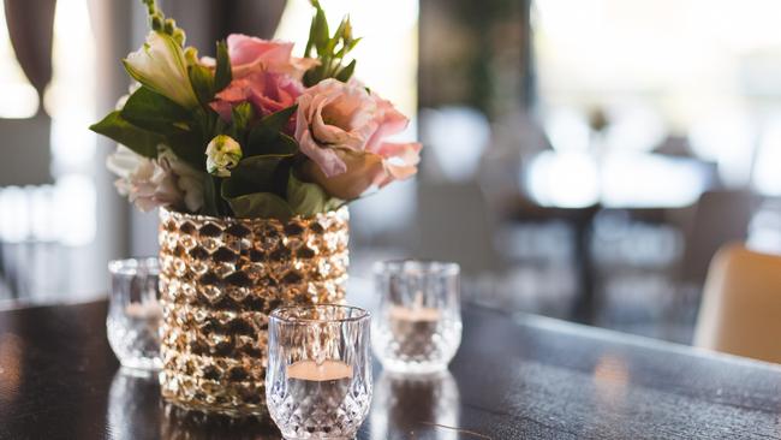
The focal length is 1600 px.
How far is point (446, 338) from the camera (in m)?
1.13
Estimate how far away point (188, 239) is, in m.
1.01
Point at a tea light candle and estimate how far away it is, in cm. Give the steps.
Location: (319, 370)
Endpoints: (287, 370), (351, 370)
Size in the image = 351 - 287 = 64 px
Physical size: about 3.7 cm
Depth = focal length * physical size / size in the image = 1600 * 3.7 / 64 = 92.5 cm
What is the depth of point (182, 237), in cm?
101.3
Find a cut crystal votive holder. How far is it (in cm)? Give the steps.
Location: (417, 315)
Endpoints: (413, 373), (419, 261)
Size in the image = sqrt((419 - 413)^2 + (373 - 261)^2) = 112 px
Physical size: about 8.0 cm
Depth = focal length * physical size / size in the image = 1600 * 8.0 / 112 = 114.3 cm
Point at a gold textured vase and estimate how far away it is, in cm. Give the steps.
Location: (238, 299)
Endpoints: (166, 398), (341, 208)
Size in the image = sqrt((341 - 166)^2 + (398 - 208)^2) = 258 px
Physical size: about 16.2 cm
Depth = focal length * physical size / size in the image = 1600 * 16.2 / 258 = 100.5 cm
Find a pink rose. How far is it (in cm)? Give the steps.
Location: (352, 138)
Endpoints: (300, 95), (400, 179)
Size in the image = sqrt((400 - 300)^2 + (179 - 95)^2) = 131 px
Physical size: about 8.0 cm
Depth = focal length * physical size / size in the image = 1600 * 8.0 / 131 = 97.7 cm
